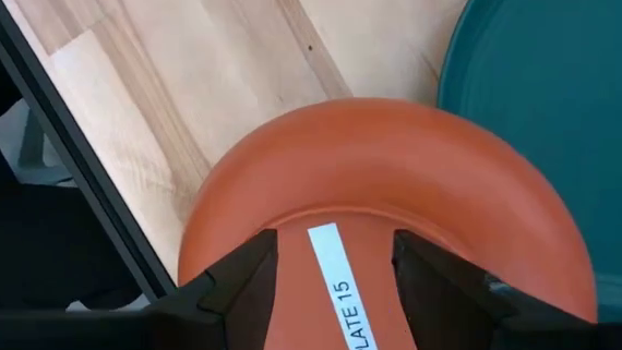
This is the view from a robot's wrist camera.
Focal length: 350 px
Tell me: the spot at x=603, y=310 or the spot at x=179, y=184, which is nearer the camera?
The spot at x=603, y=310
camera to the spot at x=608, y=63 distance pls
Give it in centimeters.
16.0 cm
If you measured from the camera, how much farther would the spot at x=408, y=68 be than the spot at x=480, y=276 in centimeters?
10.3 cm
